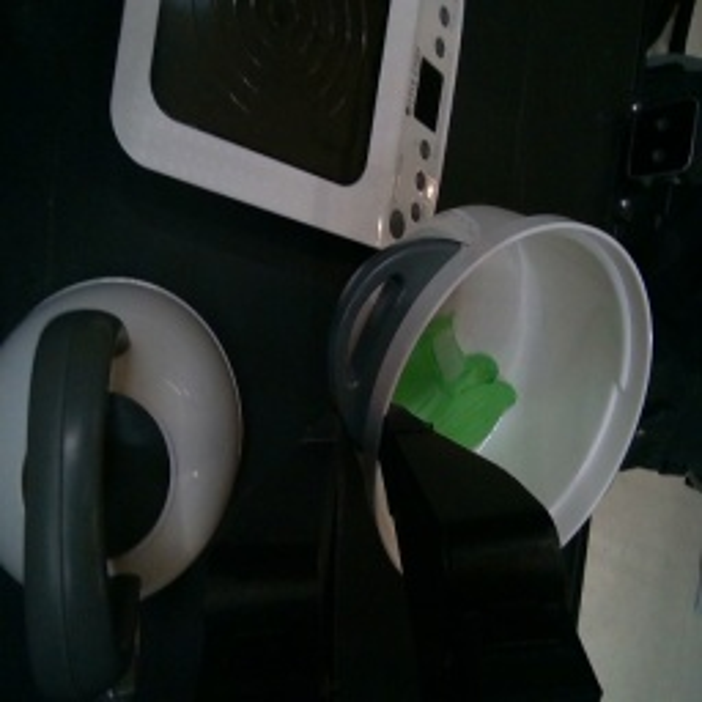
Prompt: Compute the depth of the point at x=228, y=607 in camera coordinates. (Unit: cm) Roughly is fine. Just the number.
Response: 7

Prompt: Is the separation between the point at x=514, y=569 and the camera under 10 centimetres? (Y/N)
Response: Y

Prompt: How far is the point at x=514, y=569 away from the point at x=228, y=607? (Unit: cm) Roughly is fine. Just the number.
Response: 5

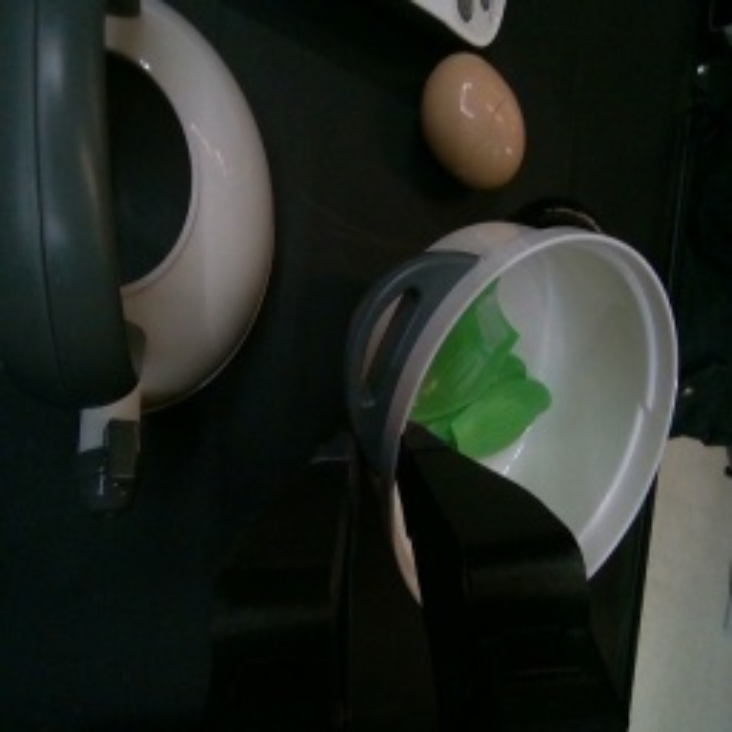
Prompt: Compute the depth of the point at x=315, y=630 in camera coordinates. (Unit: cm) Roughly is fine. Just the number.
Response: 7

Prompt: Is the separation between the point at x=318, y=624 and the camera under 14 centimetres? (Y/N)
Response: Y

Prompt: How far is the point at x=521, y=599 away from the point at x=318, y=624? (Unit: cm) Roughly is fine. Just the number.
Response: 3

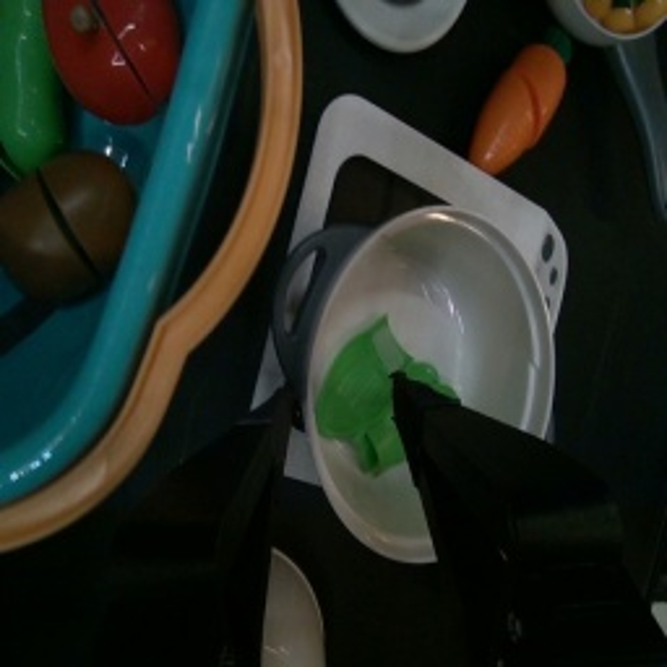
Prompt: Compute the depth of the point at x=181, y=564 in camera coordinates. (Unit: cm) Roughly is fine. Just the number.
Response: 7

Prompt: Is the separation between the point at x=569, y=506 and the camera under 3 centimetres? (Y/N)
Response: N

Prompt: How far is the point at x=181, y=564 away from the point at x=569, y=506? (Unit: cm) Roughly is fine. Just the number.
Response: 7

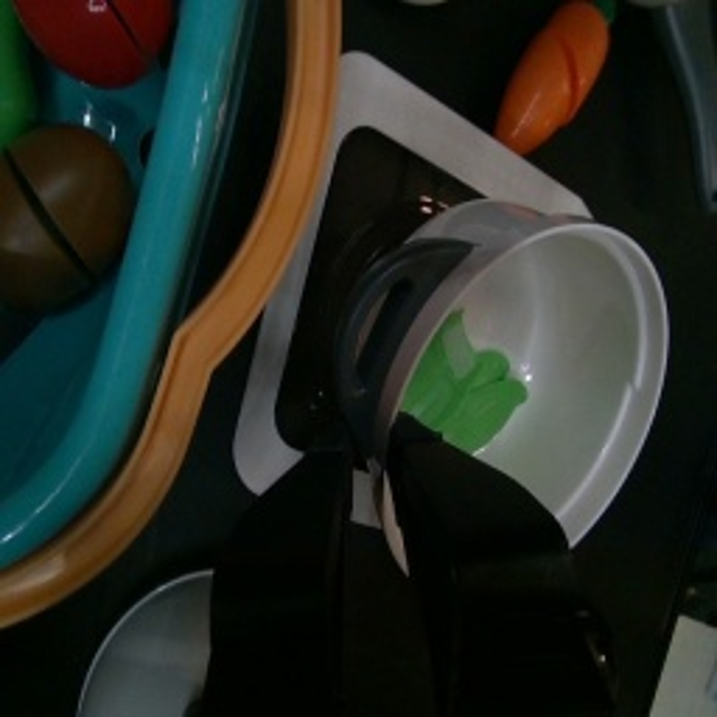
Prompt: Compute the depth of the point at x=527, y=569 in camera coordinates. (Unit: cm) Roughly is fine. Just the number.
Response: 7

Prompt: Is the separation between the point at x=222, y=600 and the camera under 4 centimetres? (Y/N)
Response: N

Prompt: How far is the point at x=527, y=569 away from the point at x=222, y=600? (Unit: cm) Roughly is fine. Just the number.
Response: 5

